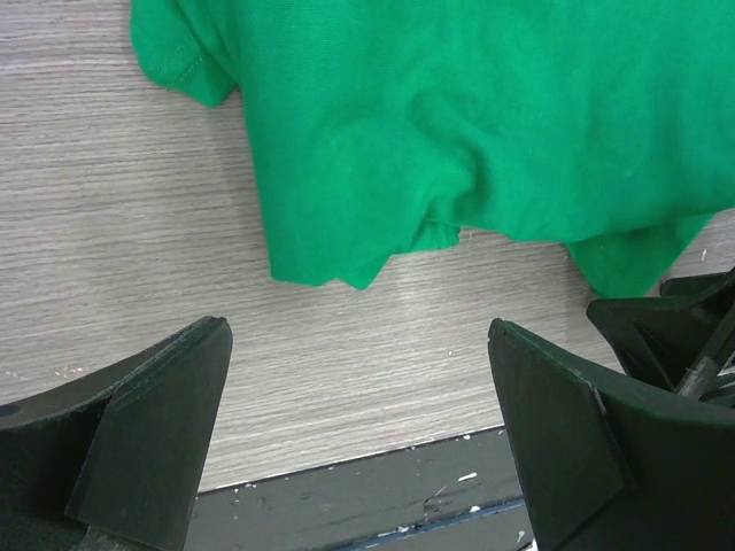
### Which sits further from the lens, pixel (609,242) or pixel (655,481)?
pixel (609,242)

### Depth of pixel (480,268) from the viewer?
26.5 centimeters

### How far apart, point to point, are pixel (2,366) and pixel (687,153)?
37.5 centimeters

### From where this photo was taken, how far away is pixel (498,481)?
30.3 centimeters

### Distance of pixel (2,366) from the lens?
21.2 centimeters

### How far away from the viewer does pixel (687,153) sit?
25.3 centimeters

